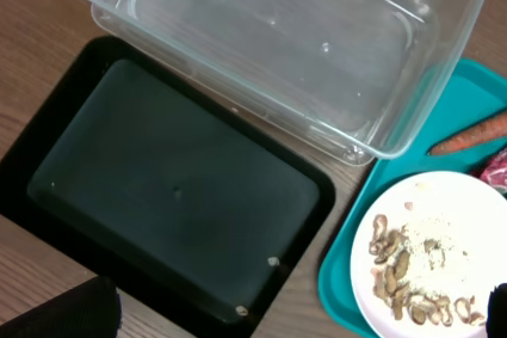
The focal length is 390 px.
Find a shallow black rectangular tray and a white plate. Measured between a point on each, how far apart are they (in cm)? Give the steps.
Shallow black rectangular tray: pixel (138, 177), depth: about 38.1 cm
White plate: pixel (449, 196), depth: about 40.0 cm
Gap across the image: about 31.3 cm
Depth gap = 40.0 - 38.1 = 1.9 cm
Distance = sqrt(gap across the image^2 + depth gap^2) = sqrt(31.3^2 + 1.9^2) = 31.4 cm
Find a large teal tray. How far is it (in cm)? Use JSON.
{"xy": [480, 93], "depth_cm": 41.8}
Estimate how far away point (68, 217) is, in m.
0.372
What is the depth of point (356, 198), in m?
0.401
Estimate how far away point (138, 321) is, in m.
0.373
